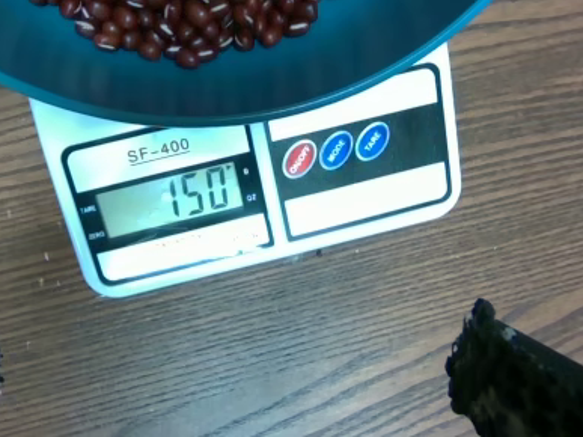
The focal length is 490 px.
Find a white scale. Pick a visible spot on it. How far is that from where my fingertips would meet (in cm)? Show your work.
Where the fingertips would meet: at (231, 340), depth ≈ 9.5 cm
White scale: at (195, 202), depth ≈ 18.4 cm
Forward = object depth - fingertip depth = 18.4 - 9.5 = 8.9 cm
Right of the fingertips ≈ -1.4 cm
Down from the fingertips ≈ -2.0 cm
Straight-line distance = sqrt(forward^2 + right^2 + down^2) = sqrt(8.9^2 + (-1.4)^2 + (-2.0)^2) = 9.2 cm
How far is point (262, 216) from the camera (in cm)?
18.9
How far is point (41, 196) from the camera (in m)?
0.196
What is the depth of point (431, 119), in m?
0.186
